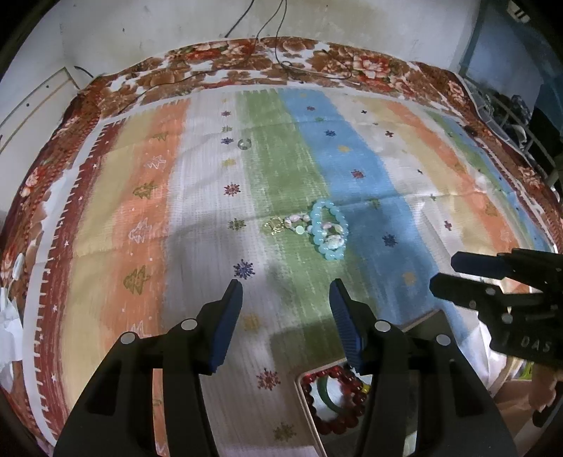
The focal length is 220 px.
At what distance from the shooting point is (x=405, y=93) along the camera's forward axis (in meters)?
0.629

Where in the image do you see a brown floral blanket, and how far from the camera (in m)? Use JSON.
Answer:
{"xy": [246, 59], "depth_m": 0.586}

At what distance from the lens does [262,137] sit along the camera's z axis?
355 millimetres

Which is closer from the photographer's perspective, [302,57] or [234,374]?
[234,374]

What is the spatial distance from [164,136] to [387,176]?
1.373 feet

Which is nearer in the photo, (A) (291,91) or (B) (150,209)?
(B) (150,209)

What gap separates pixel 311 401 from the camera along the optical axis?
0.156 meters

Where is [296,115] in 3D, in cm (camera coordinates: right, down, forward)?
(2.3, -24.6, 40.9)

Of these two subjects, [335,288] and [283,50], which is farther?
[283,50]

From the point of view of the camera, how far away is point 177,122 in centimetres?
37.3

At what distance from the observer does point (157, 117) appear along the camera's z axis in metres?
0.385

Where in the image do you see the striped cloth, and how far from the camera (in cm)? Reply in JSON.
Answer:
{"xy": [352, 147], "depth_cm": 35.8}

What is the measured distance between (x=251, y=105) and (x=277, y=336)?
45.3 centimetres

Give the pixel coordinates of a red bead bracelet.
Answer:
(352, 397)

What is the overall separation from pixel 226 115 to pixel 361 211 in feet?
1.084

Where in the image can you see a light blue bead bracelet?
(329, 228)

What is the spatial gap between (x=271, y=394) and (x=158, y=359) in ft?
0.478

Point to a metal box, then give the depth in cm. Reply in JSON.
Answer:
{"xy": [304, 397], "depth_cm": 15.7}

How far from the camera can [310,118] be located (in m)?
0.406

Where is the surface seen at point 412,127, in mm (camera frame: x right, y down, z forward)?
(337, -278, 452)

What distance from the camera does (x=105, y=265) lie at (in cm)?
20.6

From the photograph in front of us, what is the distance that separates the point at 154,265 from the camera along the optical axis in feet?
0.710

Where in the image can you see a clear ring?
[244, 143]
